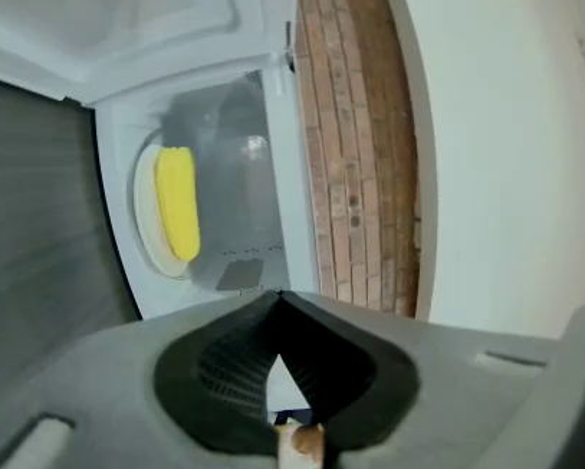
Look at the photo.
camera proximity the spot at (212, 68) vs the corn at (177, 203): spot at (212, 68)
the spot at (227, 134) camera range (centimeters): 41
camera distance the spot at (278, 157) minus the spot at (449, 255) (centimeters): -44
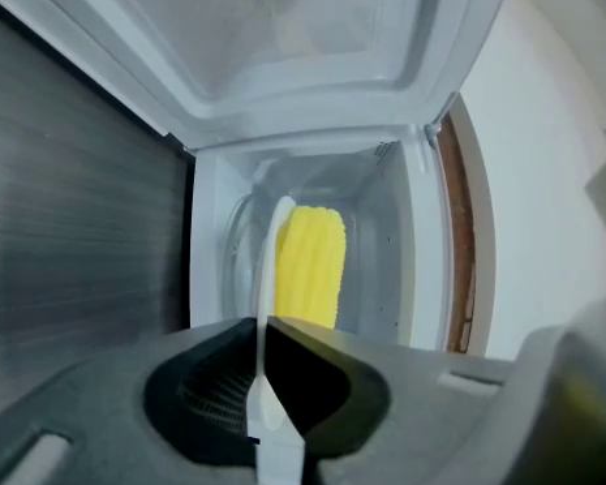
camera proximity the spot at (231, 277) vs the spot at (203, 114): spot at (203, 114)
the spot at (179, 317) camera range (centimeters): 17
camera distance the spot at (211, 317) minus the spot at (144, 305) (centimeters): 4
